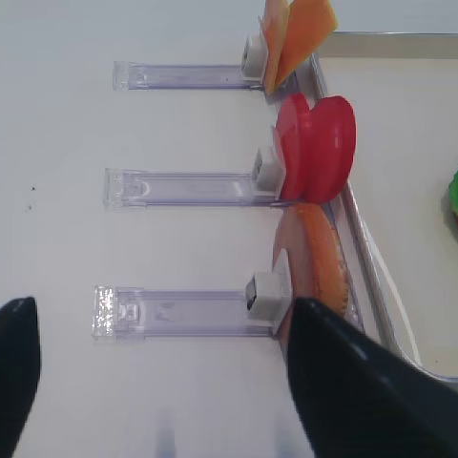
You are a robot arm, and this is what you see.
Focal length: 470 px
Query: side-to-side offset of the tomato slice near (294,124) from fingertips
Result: Right by 9.9 cm
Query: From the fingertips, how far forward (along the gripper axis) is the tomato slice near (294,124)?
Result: 23.8 cm
